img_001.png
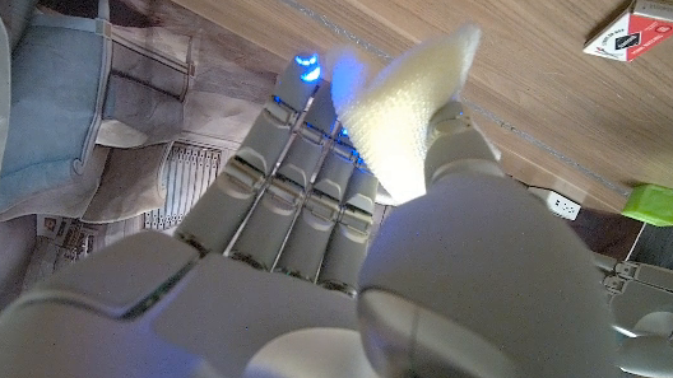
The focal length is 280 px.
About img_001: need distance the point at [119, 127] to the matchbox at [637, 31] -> 779 mm
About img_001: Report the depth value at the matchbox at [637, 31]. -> 238 mm
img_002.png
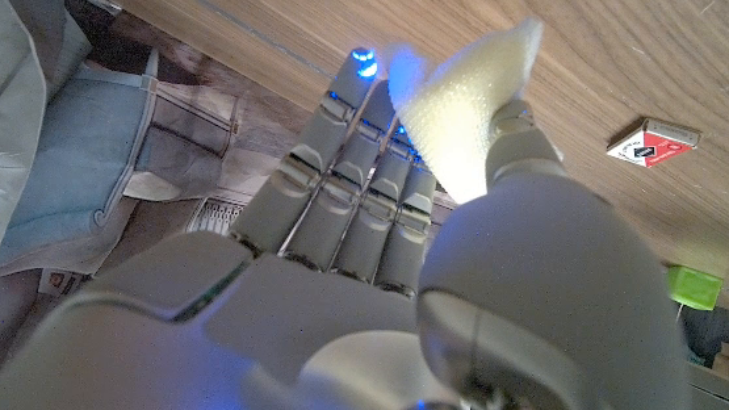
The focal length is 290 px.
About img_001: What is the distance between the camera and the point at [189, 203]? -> 598 mm
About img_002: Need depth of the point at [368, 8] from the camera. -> 252 mm
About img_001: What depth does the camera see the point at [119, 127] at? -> 586 mm
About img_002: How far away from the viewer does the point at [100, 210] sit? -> 595 mm
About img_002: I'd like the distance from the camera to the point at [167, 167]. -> 617 mm
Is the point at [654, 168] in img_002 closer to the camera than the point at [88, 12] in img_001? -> Yes
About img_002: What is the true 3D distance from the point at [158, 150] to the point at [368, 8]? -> 563 mm
